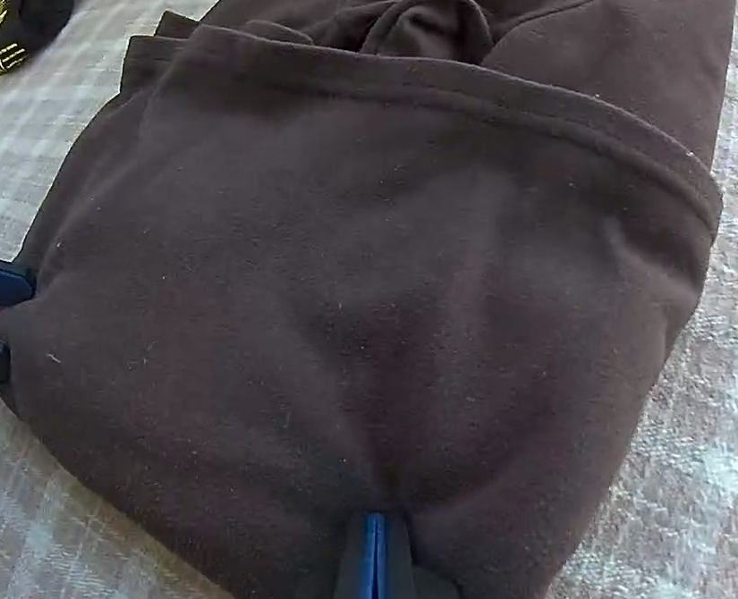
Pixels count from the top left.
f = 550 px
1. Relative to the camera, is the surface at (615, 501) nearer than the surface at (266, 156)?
yes
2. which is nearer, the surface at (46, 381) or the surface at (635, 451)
the surface at (635, 451)
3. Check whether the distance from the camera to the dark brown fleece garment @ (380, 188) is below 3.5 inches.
no
